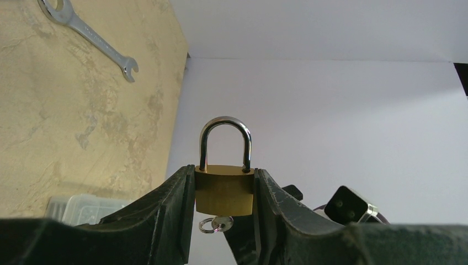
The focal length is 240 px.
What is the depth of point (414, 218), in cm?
65.3
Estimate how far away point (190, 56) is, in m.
0.89
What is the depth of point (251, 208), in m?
0.15
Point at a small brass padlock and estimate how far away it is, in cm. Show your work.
Location: (223, 181)
Opposite edges: (222, 215), (226, 116)
Size in the image = √((226 - 222)² + (215 - 116)²) = 99 px
Real size ≈ 6.0 cm
Distance from the camera = focal length · real size / size in the image = 240 · 6.0 / 99 = 14.5 cm
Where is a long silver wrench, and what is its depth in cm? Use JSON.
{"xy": [62, 15], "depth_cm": 31.3}
